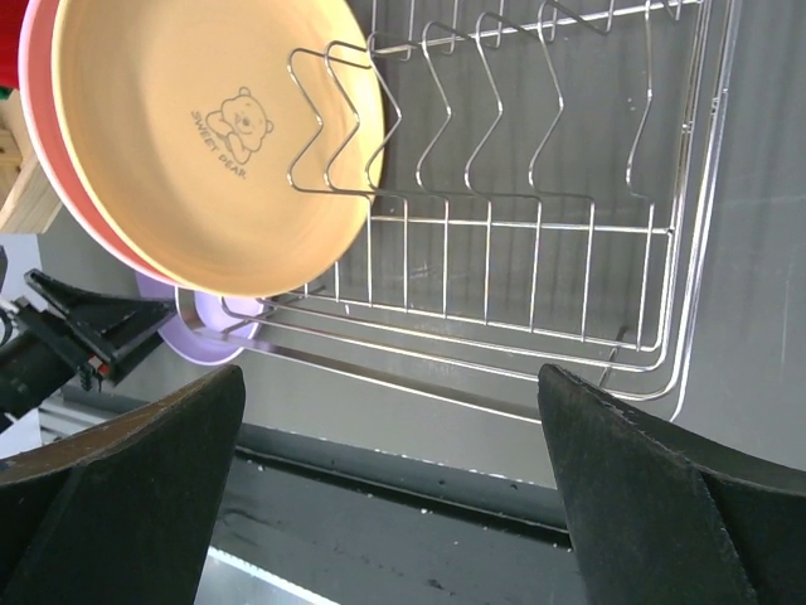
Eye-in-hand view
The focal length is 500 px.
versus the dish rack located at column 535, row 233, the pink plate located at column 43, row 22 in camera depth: closer
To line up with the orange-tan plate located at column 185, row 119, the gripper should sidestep left.
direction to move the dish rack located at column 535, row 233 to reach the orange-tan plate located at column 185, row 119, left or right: left
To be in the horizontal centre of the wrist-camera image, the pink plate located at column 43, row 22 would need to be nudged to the right.
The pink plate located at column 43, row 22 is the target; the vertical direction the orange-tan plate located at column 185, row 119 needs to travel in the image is up.
